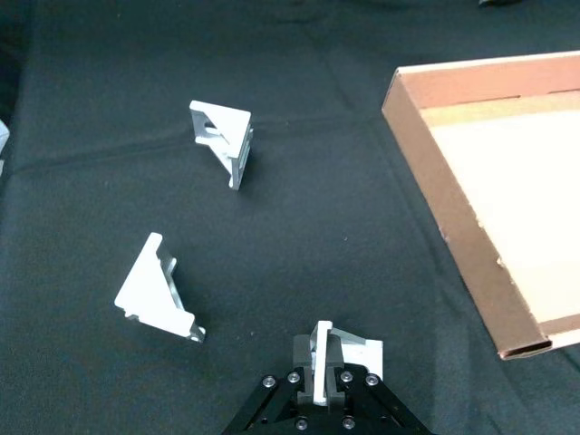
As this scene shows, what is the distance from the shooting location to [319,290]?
212 mm

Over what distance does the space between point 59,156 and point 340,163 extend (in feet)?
0.642

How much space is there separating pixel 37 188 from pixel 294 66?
21.6cm

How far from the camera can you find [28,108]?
26.2 centimetres

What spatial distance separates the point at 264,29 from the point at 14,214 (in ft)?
0.824

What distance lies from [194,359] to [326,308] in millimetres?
78

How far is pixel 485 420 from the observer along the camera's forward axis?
0.186 meters

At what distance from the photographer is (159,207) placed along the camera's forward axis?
0.754ft

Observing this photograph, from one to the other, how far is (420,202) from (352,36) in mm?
184

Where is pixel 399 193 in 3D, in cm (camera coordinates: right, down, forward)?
(7.7, -1.7, 25.1)

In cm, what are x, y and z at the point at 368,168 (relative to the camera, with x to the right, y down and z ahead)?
(5.8, -3.7, 26.0)

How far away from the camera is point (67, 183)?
0.766 feet

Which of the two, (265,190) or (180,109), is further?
(180,109)

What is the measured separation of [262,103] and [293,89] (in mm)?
31

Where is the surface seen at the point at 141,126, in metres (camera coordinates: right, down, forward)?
(-0.108, -0.068, 0.261)

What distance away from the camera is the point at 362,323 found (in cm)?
20.5

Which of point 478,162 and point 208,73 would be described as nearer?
point 478,162

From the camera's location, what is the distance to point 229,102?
0.919 ft

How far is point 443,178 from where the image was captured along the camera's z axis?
22.6 centimetres

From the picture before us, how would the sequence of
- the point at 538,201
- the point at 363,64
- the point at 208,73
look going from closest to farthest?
the point at 538,201 → the point at 208,73 → the point at 363,64

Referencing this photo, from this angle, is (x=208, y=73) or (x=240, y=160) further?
(x=208, y=73)

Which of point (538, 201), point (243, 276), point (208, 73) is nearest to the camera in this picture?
point (243, 276)

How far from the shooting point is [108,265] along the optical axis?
0.685 ft
